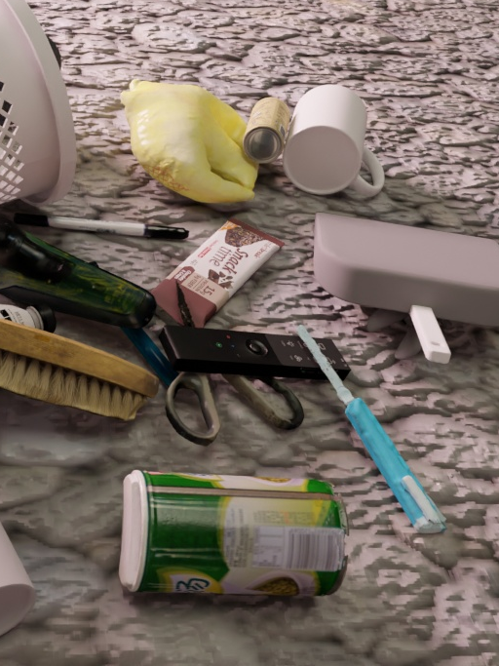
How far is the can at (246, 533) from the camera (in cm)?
51.3
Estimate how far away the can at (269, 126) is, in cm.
85.4
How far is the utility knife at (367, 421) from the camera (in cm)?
62.2
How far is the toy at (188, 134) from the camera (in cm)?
85.1
